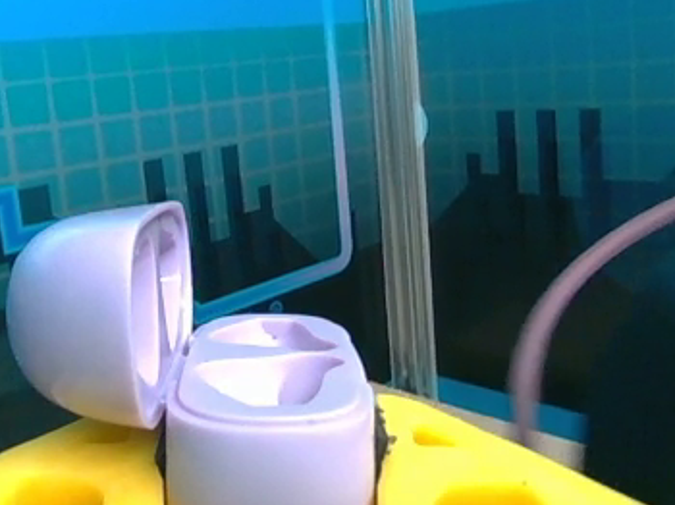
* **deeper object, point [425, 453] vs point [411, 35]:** Point [411, 35]
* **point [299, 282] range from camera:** 778 millimeters
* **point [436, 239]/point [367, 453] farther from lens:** Point [436, 239]
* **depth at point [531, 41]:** 728 millimeters
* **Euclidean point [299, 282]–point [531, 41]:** 329 millimeters
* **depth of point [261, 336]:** 88 millimeters
